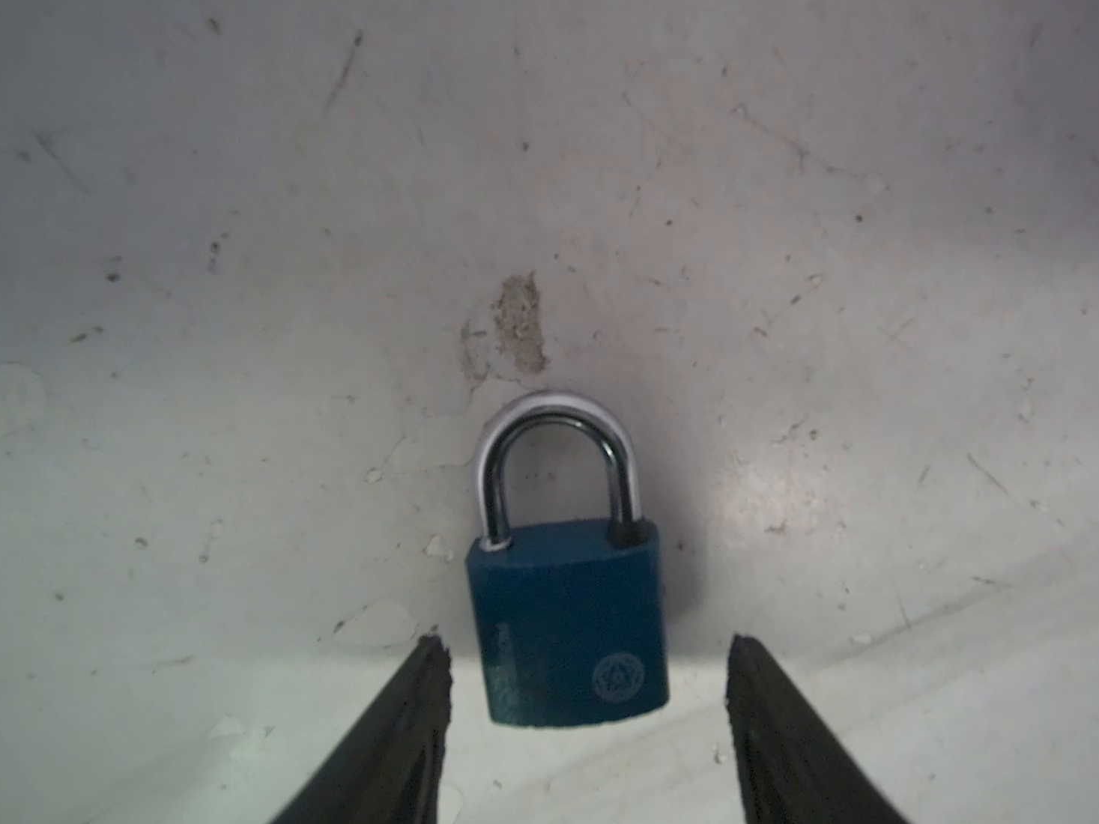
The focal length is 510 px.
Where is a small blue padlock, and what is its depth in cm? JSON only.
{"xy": [564, 580], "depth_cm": 9.4}
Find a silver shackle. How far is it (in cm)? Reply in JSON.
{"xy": [539, 409], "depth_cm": 9.8}
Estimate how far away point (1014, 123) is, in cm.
9.0
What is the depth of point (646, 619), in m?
0.097
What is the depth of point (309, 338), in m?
0.098
